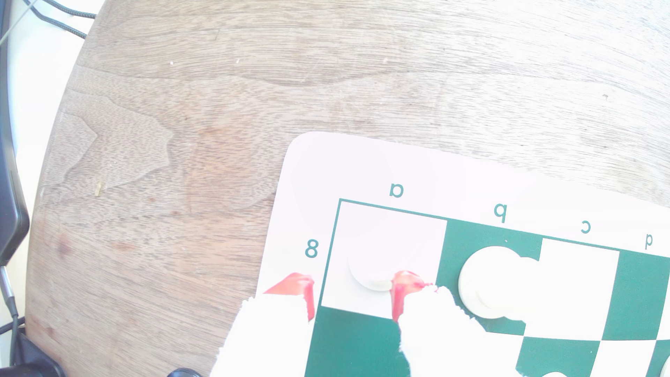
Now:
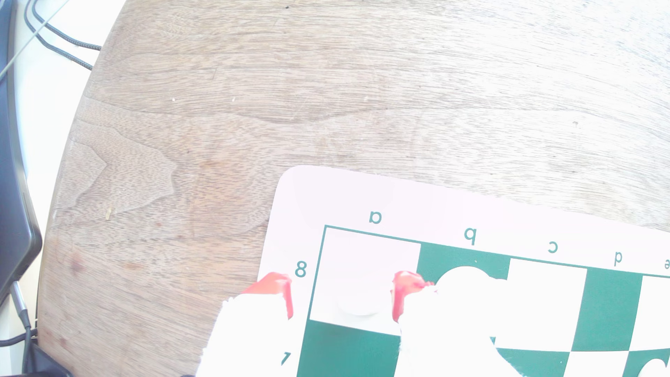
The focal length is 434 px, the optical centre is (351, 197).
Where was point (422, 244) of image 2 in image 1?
[448, 221]
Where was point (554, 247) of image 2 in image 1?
[587, 227]
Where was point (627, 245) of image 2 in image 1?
[656, 228]
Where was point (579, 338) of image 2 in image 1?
[610, 325]
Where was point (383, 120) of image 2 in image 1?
[404, 84]
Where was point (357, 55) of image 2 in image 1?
[375, 15]
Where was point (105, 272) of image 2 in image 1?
[94, 253]
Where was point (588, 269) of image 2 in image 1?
[621, 252]
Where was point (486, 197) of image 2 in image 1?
[518, 170]
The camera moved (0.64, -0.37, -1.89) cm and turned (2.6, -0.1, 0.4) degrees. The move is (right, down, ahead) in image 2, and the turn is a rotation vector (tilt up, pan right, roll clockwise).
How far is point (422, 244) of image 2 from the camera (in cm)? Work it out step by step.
Match in image 1: (448, 221)
Lens distortion: small
With the camera's turn undone = (448, 221) rotated by (-2.6, 0.1, -0.4) degrees = (449, 240)
Shift in x = 449 - 422 = 27 px
Pixels from centre = 449 - 351 = 98 px
Depth = (focal length * move right - pixels from centre * move ahead) / shift = (434 * 0.64 - 98 * (-1.89)) / 27 = (277.76 - (-185.22)) / 27 = 462.98 / 27 = 17.1 cm
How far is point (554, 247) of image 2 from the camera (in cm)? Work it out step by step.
Match in image 1: (587, 227)
Lens distortion: too large to triangulate
Depth by eye ≈ 16.0 cm
